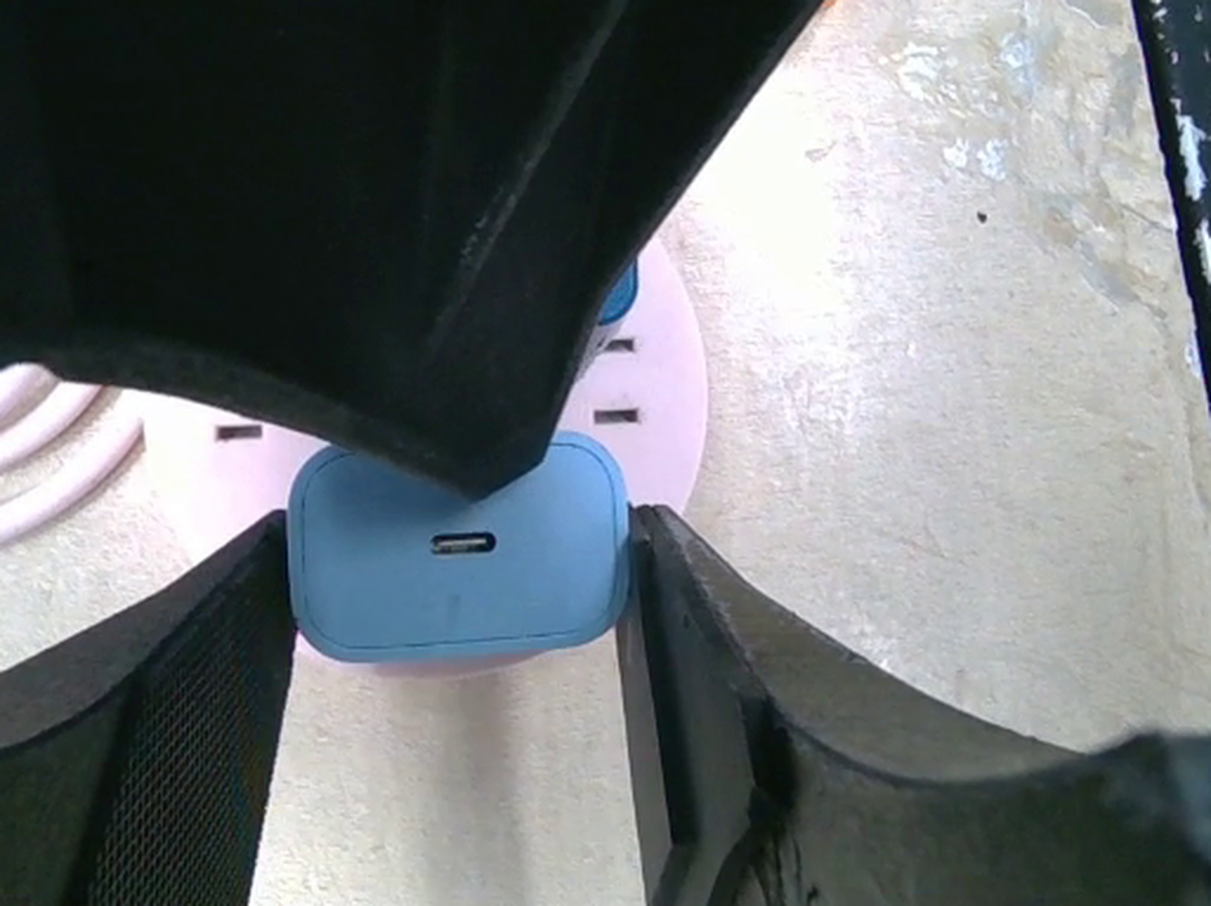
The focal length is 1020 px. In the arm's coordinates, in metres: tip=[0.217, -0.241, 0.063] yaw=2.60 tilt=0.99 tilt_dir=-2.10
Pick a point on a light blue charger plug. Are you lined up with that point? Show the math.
Light blue charger plug: pixel (437, 576)
Going straight down, the gripper lands at: (471, 521)
Gap right in the picture ≈ -0.003 m
Gap up in the picture ≈ -0.007 m
Picture right, in the arm's axes = (cos(yaw), sin(yaw)) = (cos(2.60), sin(2.60)) = (-0.857, 0.516)
Picture up, in the arm's axes = (-sin(yaw), cos(yaw)) = (-0.516, -0.857)
Move = gap right * picture right + gap up * picture up = -0.003 * (-0.857, 0.516) + (-0.007) * (-0.516, -0.857) = (0.006, 0.004) m
New position = tip + move = (0.217, -0.241) + (0.006, 0.004) = (0.223, -0.237) m
Distance to move = sqrt(0.006^2 + 0.004^2) = 0.007 m
Lined up (within 0.02 m)? 0.007 < 0.02, so yes
